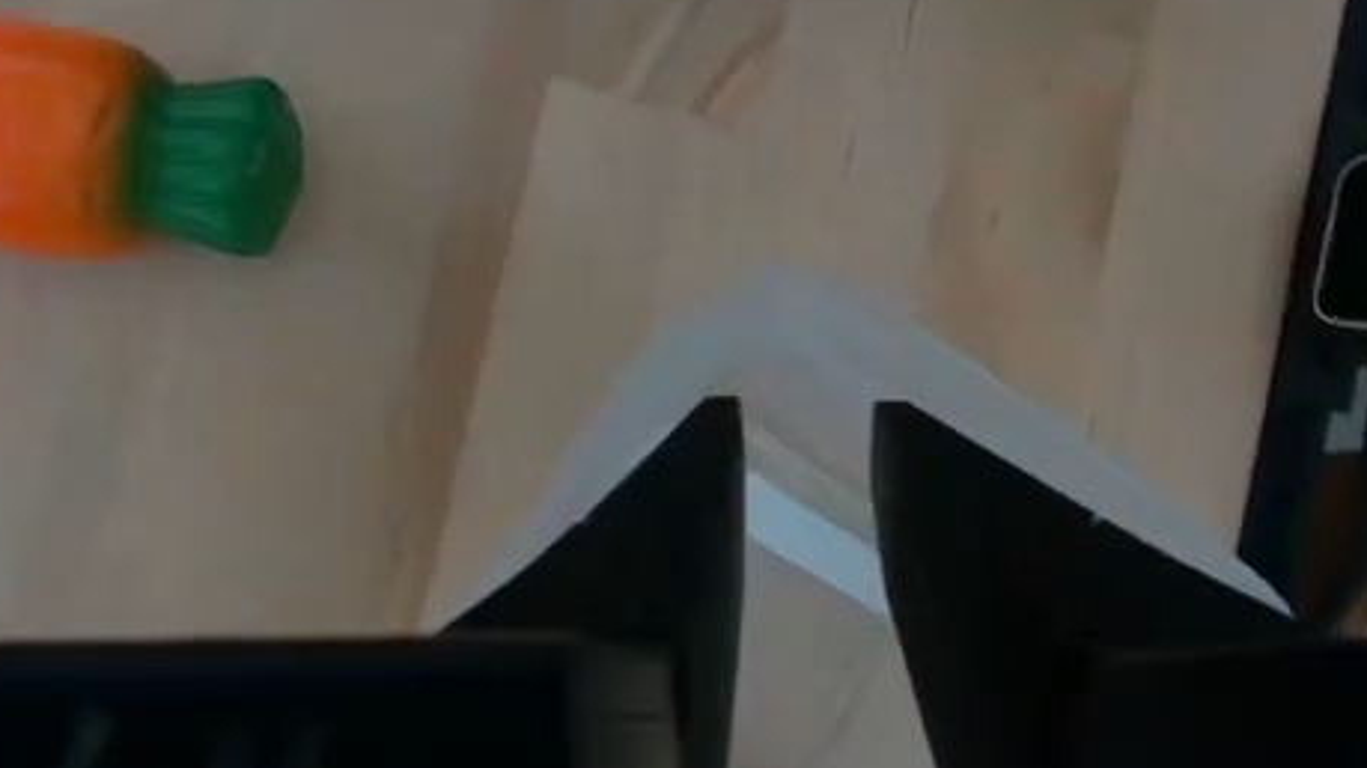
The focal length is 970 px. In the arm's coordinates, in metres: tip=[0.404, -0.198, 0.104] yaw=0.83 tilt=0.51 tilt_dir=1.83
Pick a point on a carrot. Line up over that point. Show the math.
Carrot: at (22, 135)
Going straight down, the gripper lands at: (638, 410)
Offset right in the picture: about -0.103 m
Offset up in the picture: about 0.045 m
Picture right, in the arm's axes = (cos(yaw), sin(yaw)) = (cos(0.83), sin(0.83)) = (0.675, 0.738)
Picture up, in the arm's axes = (-sin(yaw), cos(yaw)) = (-0.738, 0.675)
Move = offset right * picture right + offset up * picture up = -0.103 * (0.675, 0.738) + 0.045 * (-0.738, 0.675) = (-0.103, -0.046) m
Goal = tip + move = (0.404, -0.198) + (-0.103, -0.046) = (0.301, -0.244) m
Length of the move = sqrt((-0.103)^2 + (-0.046)^2) = 0.113 m
Lined up to begin with (within 0.02 m)? 0.113 >= 0.02, so no
